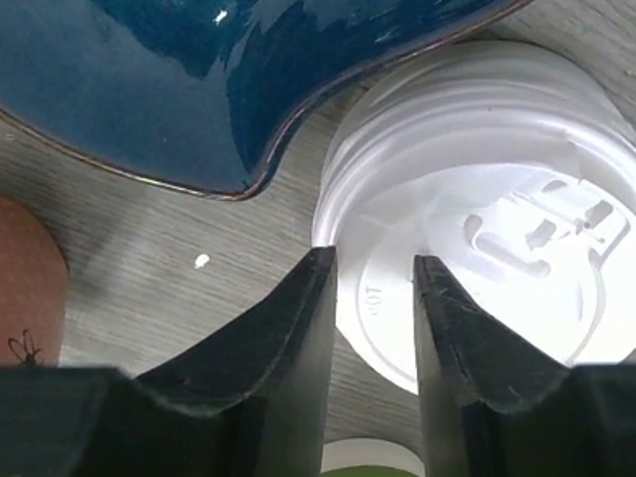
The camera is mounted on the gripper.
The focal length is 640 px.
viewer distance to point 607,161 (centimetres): 12.9
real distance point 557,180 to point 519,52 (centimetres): 4.4
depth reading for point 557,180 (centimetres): 12.8
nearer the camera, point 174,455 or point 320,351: point 174,455
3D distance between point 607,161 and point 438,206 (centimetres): 3.7
